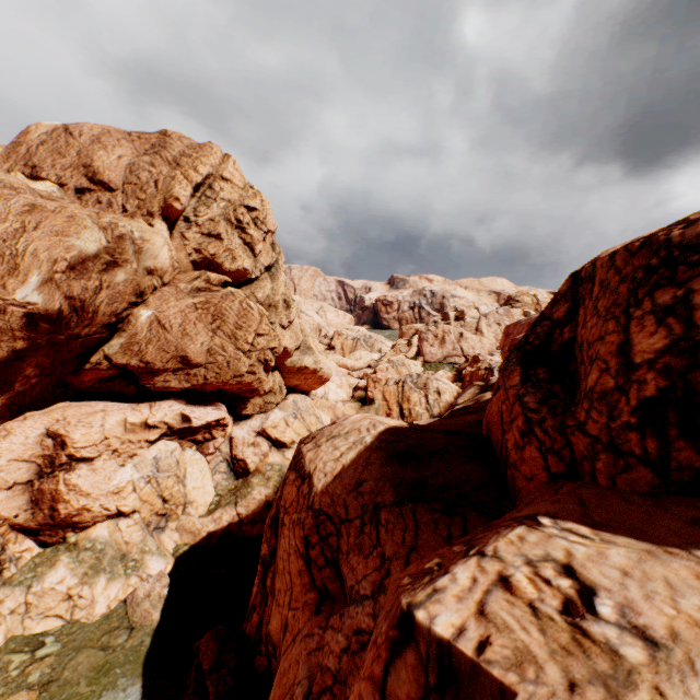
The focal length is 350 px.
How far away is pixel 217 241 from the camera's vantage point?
3216cm

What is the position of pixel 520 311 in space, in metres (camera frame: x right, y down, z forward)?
(31.56, -7.20, 64.94)

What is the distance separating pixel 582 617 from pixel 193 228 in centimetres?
3495

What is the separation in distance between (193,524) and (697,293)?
3244 centimetres

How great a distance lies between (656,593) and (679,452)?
3.13m

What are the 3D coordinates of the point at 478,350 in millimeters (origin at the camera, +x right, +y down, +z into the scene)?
(20930, 89, 57000)

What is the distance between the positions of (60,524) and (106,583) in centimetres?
476

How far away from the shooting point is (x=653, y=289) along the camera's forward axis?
726 cm

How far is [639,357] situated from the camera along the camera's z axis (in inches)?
279

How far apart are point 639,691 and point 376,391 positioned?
4284 centimetres

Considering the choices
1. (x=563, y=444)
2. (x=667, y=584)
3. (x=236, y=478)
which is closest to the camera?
(x=667, y=584)

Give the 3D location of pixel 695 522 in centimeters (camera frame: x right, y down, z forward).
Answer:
(545, 272, 552)

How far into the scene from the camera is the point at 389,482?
12.8 metres

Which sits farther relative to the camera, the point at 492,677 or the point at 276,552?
the point at 276,552

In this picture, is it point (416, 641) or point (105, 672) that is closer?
point (416, 641)

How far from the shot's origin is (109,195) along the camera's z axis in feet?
94.0

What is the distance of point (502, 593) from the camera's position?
16.2 ft

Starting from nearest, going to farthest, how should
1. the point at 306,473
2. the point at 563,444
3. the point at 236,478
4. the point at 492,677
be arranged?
the point at 492,677 → the point at 563,444 → the point at 306,473 → the point at 236,478

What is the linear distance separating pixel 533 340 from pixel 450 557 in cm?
816

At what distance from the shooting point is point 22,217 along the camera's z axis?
729 inches

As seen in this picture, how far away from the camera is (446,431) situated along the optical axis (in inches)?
663

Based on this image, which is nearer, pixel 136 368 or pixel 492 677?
pixel 492 677

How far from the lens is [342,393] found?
48750 mm
